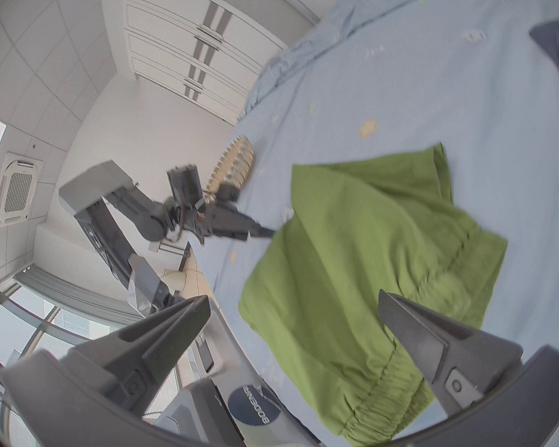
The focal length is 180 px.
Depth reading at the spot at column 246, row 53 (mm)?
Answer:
1099
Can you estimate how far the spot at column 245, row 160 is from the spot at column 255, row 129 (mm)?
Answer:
319
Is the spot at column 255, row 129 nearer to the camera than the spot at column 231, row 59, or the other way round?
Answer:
spot at column 255, row 129
